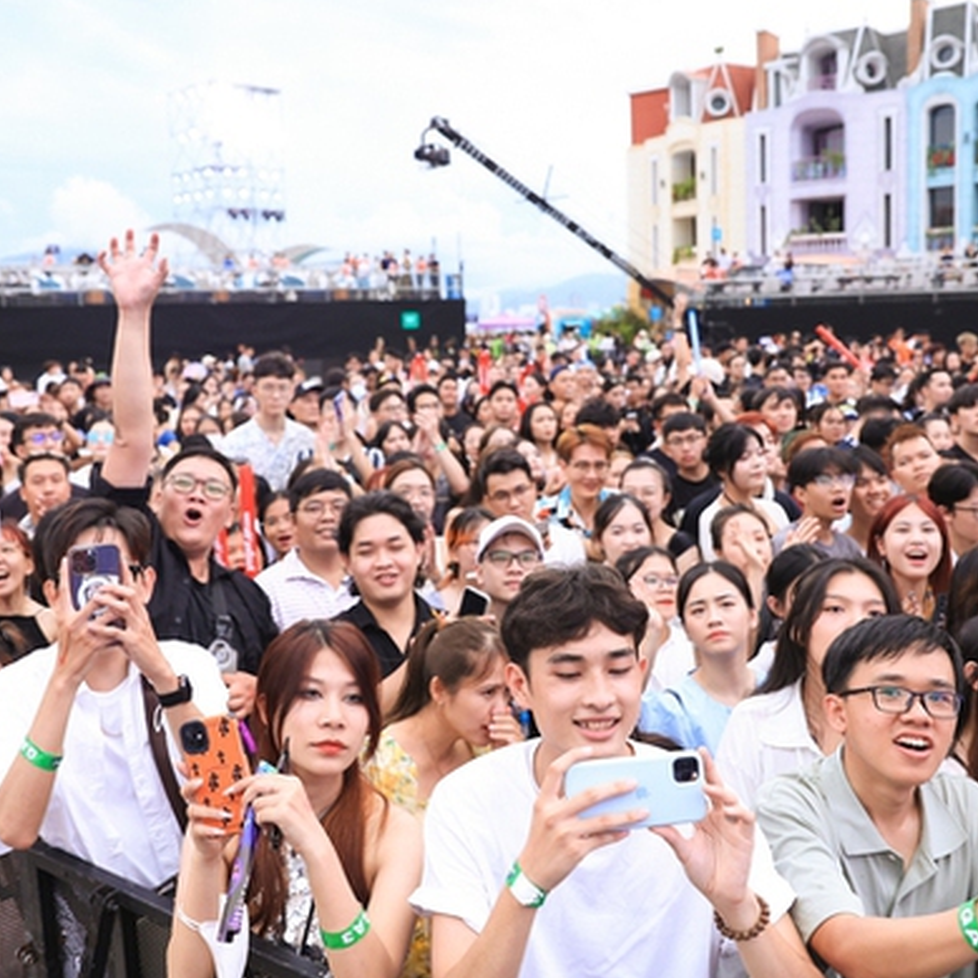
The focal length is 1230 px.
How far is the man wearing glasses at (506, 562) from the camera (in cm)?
406.2
